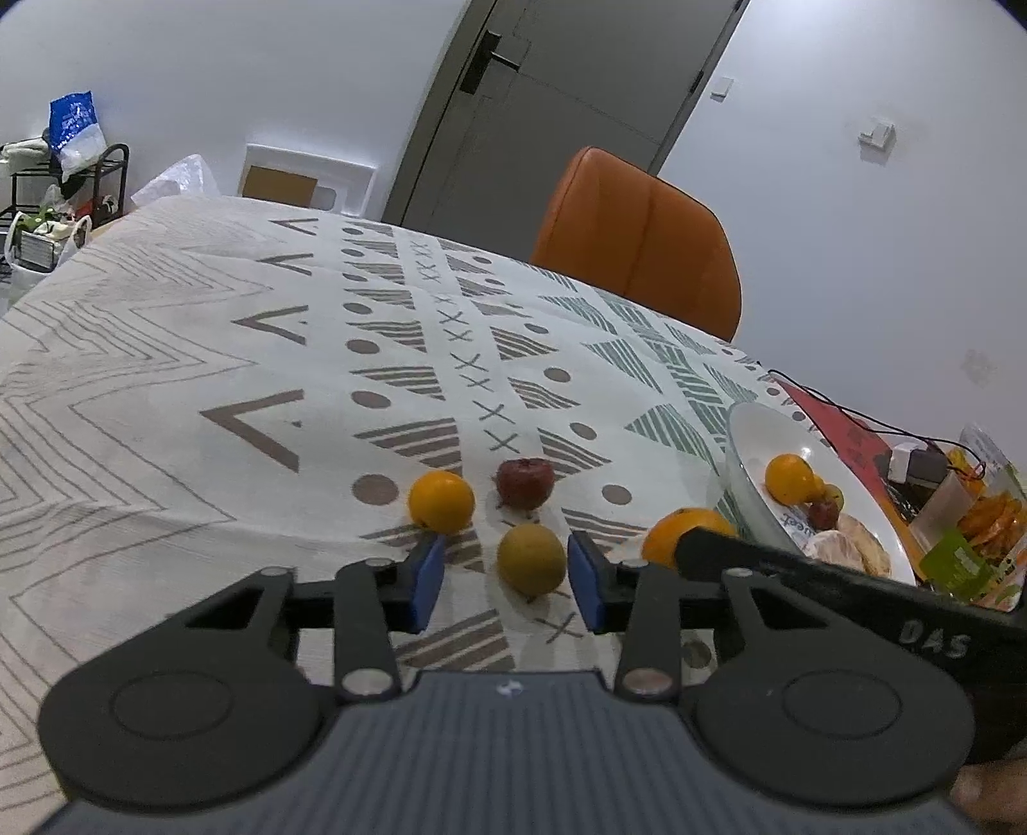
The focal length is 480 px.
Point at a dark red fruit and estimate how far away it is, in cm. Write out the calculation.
Pixel: (525, 482)
Edge pixels: (495, 485), (554, 485)
Apparent size = 554 - 495 = 59 px
True size ≈ 2.5 cm
Distance = focal length * true size / apparent size = 480 * 2.5 / 59 = 20.3 cm
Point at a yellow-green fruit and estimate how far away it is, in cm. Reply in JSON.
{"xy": [531, 559], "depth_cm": 16.6}
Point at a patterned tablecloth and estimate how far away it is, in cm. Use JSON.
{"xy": [193, 334], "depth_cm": 19.7}
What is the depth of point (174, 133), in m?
1.05
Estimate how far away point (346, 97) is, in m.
1.18
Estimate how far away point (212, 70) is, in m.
0.96
